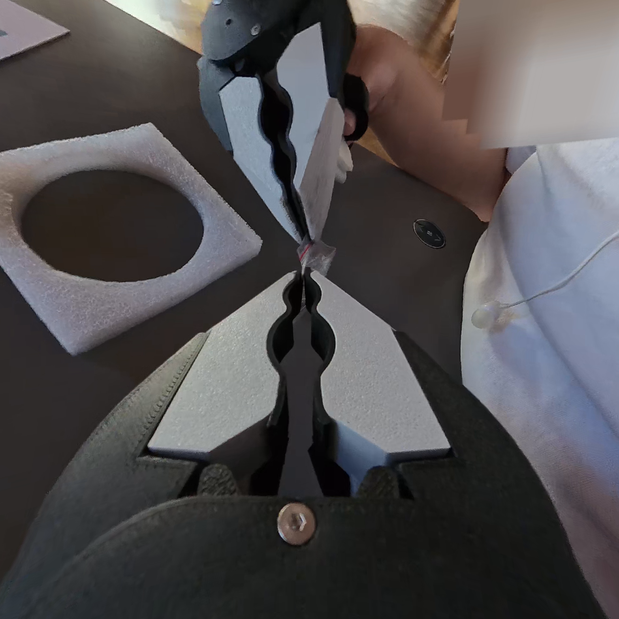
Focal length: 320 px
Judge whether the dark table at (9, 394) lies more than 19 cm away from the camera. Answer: no
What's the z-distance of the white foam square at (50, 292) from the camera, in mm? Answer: 142
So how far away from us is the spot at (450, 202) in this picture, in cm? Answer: 34
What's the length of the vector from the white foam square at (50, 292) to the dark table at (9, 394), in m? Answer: 0.04
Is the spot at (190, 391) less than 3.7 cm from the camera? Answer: no
